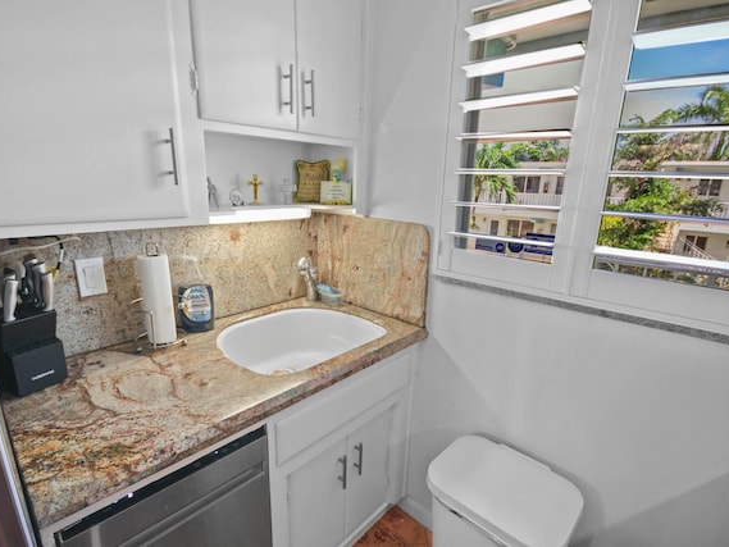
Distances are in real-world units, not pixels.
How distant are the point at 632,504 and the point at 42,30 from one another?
198 centimetres

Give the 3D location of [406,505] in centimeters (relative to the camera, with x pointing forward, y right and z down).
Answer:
(168, 20, 107)

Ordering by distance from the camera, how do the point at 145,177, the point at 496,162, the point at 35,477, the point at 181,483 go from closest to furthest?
the point at 35,477
the point at 181,483
the point at 145,177
the point at 496,162

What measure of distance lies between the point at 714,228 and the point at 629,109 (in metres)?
0.37

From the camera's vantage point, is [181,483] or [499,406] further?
[499,406]

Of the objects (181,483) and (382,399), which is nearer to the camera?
(181,483)

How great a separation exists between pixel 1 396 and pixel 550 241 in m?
1.58

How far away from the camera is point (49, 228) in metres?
0.90

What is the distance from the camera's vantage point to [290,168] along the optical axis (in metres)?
1.66

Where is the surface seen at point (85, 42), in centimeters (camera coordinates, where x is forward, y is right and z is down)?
(87, -65, -54)

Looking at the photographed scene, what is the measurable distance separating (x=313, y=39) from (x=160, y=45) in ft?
1.69

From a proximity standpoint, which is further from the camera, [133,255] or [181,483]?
[133,255]

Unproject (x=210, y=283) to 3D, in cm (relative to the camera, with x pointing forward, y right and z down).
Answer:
(149, -62, 4)

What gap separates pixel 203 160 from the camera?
1.11 metres

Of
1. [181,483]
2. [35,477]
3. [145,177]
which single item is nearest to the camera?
[35,477]

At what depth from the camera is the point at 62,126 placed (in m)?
0.87

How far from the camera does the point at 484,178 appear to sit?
4.15 feet

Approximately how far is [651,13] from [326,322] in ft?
4.81

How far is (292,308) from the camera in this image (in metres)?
1.68

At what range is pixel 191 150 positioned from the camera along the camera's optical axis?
1.08m

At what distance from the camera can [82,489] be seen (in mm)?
697

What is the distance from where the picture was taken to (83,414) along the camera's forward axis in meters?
0.90

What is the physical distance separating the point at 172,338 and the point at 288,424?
1.74ft
